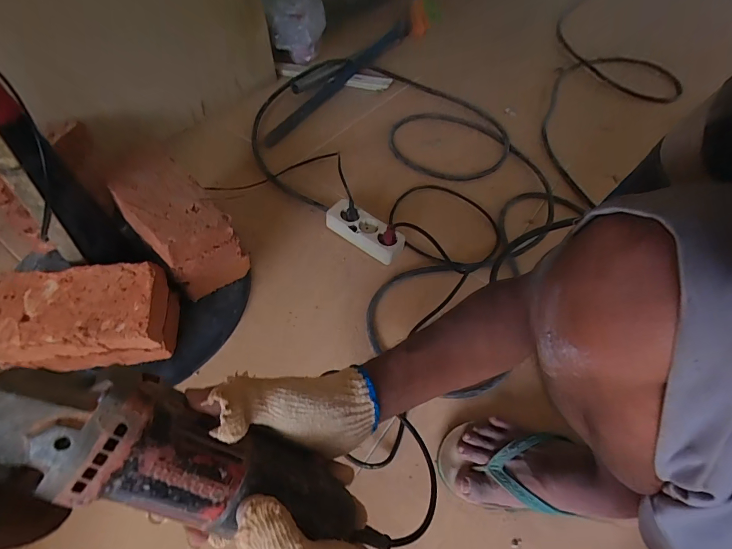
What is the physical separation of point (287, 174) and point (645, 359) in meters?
0.755

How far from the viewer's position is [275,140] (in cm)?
104.2

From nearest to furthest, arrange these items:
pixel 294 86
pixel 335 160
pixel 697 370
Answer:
pixel 697 370 < pixel 335 160 < pixel 294 86

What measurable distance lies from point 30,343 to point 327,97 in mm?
898

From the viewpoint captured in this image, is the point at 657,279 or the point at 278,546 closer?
the point at 657,279

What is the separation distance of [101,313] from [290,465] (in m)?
0.340

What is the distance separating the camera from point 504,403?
580 mm

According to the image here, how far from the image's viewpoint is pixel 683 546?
0.863ft

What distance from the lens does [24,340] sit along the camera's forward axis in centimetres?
43.0

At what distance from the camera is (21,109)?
372 mm

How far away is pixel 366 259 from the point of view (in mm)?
712

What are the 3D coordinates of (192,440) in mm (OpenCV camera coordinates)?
(-102, 98, 219)

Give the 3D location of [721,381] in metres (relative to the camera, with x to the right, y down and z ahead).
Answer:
(0.149, 0.045, 0.156)

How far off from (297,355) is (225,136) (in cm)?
52.5

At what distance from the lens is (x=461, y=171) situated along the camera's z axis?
97.0 cm

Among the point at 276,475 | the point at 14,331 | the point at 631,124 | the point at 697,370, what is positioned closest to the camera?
the point at 697,370

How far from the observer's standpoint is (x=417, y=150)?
934 millimetres

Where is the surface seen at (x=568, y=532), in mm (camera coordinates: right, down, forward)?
(264, 335, 483)

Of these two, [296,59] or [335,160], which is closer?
[335,160]

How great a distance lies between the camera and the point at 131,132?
78.0 centimetres

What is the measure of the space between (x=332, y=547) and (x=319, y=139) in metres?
1.009

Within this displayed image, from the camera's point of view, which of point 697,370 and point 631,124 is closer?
point 697,370

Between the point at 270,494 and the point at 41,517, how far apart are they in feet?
0.382
